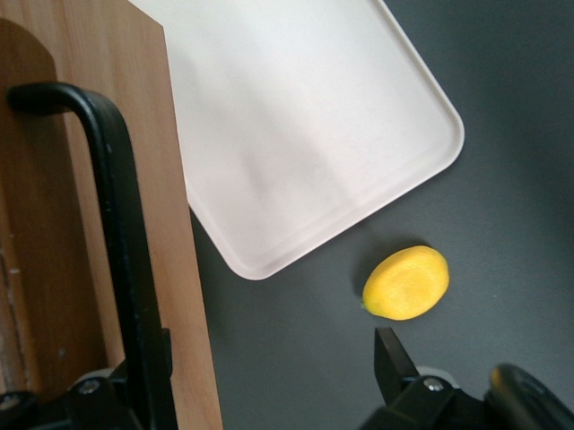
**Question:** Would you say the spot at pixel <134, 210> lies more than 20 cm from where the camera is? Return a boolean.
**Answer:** false

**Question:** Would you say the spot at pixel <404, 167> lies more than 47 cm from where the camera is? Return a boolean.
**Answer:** false

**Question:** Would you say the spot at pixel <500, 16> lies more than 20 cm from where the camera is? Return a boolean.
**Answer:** true

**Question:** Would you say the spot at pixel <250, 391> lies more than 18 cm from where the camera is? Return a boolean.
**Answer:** true

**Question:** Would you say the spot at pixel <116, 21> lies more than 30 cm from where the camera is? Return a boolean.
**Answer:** false

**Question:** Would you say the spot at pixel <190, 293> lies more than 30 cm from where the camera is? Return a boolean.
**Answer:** false

